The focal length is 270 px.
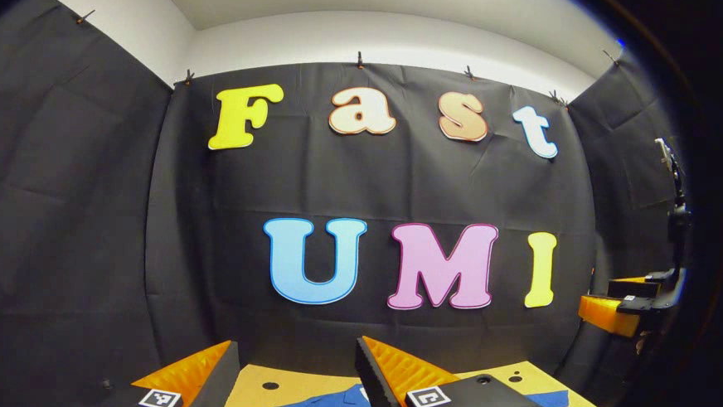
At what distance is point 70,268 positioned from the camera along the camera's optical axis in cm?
39.0

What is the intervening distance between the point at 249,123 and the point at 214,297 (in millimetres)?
787

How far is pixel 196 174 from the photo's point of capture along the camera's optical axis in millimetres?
897

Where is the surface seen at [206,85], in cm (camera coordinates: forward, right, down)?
(96.5, -66.6, -65.2)

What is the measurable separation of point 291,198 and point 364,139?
34.7 cm

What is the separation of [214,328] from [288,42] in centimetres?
153.8

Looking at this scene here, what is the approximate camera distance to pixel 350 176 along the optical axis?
0.893 metres

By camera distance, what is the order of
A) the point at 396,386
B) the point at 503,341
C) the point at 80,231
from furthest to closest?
the point at 503,341 > the point at 80,231 > the point at 396,386

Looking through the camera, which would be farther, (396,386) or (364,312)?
(364,312)

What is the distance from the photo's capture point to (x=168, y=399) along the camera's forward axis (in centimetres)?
4.6

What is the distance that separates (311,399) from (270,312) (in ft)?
1.241

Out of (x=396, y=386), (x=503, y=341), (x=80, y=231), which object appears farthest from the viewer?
(x=503, y=341)

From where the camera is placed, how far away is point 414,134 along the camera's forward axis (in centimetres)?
90.7

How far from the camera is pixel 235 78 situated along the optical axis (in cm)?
97.4

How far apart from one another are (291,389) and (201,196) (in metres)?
0.860

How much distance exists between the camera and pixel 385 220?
0.863m

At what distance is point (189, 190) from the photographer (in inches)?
34.64

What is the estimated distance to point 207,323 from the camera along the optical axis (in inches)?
31.31

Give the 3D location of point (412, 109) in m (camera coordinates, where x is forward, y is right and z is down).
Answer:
(0.935, 0.207, -0.396)

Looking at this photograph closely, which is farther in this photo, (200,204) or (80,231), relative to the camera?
(200,204)

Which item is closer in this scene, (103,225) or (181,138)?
(103,225)

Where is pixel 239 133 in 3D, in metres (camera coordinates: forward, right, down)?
(0.913, -0.452, -0.322)

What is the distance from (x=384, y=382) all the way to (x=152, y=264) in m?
1.007
